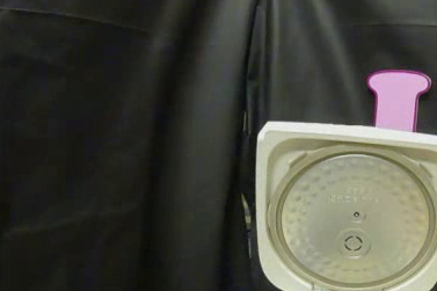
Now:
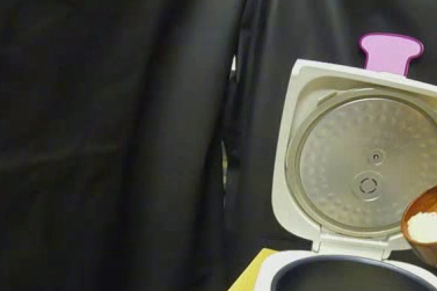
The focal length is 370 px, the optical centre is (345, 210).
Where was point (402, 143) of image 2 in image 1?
[382, 197]
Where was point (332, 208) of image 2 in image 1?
[320, 266]
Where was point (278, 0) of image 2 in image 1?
[280, 47]
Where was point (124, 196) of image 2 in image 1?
[147, 250]
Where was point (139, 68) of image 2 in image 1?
[147, 131]
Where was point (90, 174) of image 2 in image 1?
[110, 232]
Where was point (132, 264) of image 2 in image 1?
out of view
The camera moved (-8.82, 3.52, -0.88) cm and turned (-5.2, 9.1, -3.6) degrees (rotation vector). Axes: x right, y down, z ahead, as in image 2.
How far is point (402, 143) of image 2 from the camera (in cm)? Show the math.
Same point in image 1: (382, 197)
Lens distortion: too large to triangulate
Estimated depth ~ 42.1 cm
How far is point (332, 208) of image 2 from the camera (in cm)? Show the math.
Same point in image 1: (320, 266)
Lens distortion: too large to triangulate
Estimated depth ~ 45.5 cm
